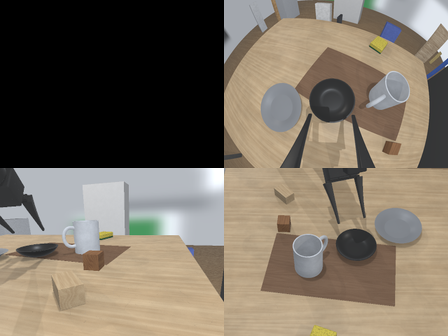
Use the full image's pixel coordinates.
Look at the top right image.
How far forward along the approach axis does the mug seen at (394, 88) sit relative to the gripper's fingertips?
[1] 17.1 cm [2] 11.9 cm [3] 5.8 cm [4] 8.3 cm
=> [4] 8.3 cm
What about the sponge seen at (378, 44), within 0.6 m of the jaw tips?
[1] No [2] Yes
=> [2] Yes
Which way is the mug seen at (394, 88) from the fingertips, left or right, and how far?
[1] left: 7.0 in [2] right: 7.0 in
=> [2] right: 7.0 in
